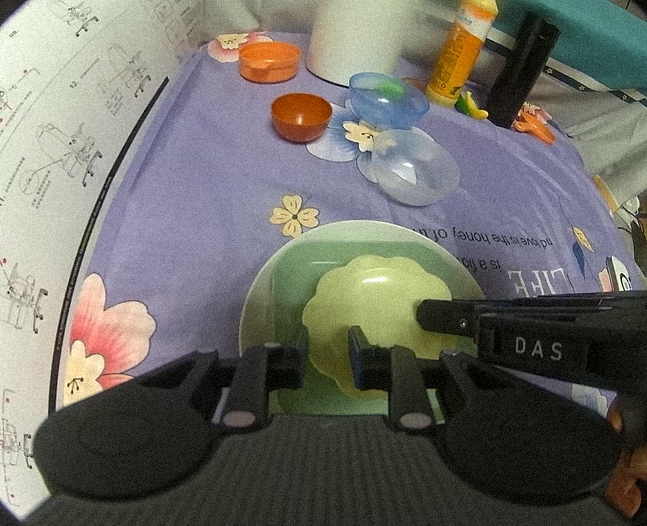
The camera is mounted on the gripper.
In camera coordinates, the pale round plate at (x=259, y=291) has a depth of 7.7 in.
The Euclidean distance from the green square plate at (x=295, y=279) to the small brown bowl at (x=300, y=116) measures 7.8 in.
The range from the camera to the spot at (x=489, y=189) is 13.1 in.
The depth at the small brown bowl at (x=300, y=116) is 12.2 in.
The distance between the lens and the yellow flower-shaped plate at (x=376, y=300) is 6.9 in.
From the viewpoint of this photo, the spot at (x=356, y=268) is 7.2 in away.
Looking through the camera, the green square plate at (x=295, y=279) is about 8.4 in away.
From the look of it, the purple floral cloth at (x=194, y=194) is 9.8 in from the camera.
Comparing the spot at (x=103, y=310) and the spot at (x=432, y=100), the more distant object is the spot at (x=432, y=100).
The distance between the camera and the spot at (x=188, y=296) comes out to 8.2 in.
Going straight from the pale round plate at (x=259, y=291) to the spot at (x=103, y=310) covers 5.3 in.
